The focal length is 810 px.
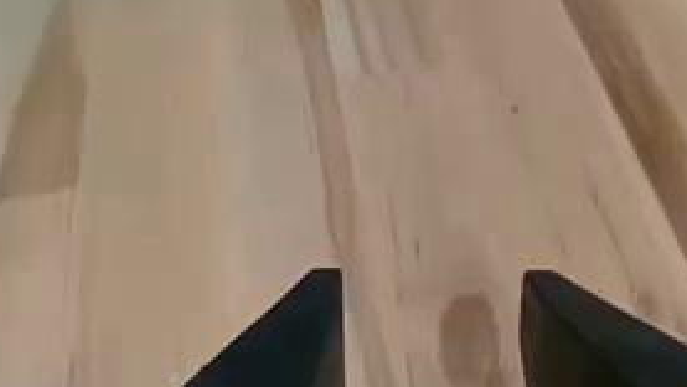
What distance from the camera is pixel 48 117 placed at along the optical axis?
302 millimetres

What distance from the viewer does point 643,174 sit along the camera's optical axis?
0.797ft

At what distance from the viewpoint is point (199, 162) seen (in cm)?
27.6

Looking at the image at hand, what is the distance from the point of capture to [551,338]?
9.2cm

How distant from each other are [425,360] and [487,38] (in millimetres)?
124

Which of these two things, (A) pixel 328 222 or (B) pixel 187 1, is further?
(B) pixel 187 1

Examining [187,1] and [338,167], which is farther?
[187,1]

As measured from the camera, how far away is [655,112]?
256 millimetres

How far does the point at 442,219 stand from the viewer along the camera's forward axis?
9.68 inches

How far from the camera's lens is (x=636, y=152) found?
0.814 feet

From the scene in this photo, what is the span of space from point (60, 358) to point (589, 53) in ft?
0.645

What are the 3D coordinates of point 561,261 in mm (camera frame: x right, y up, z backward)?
(63, -19, -231)

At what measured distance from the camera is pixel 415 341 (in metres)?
0.225

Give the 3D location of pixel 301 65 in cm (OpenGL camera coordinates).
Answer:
(-1.5, 4.7, -29.5)

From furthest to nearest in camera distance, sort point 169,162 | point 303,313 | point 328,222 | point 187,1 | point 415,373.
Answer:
1. point 187,1
2. point 169,162
3. point 328,222
4. point 415,373
5. point 303,313

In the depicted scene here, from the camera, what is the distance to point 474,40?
11.33 inches

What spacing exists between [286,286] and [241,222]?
0.097 ft

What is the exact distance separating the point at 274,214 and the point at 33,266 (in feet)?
0.260

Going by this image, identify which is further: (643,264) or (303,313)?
(643,264)

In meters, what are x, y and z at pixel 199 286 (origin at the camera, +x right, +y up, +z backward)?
(-0.043, -0.028, -0.247)

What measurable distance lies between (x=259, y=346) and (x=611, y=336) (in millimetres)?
37

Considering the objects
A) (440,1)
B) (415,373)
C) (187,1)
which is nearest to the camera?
(415,373)
